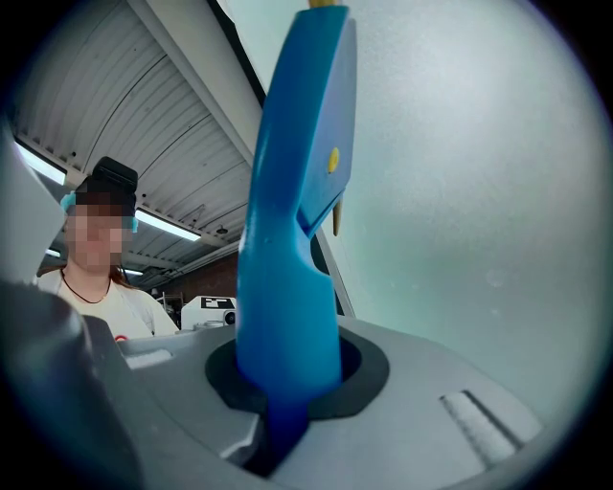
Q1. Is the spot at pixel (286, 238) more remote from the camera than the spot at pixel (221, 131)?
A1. nope

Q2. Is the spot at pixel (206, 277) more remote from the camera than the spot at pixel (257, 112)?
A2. yep

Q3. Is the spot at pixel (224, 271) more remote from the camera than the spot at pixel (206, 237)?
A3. yep

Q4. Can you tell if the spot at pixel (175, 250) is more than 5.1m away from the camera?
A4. nope

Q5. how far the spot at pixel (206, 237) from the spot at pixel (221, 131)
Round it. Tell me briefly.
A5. Straight-line distance, the spot at pixel (206, 237) to the spot at pixel (221, 131): 2.2m.

